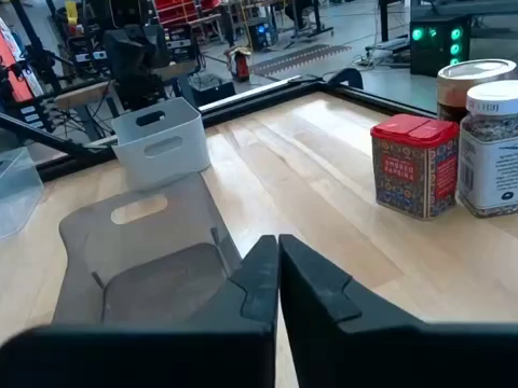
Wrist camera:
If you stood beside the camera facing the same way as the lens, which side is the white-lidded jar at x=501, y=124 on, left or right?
right

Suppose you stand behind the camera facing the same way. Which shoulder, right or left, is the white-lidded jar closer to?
right

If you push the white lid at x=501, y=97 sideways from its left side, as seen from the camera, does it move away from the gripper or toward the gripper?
away from the gripper

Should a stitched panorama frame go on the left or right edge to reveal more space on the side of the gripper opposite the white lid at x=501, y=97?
left

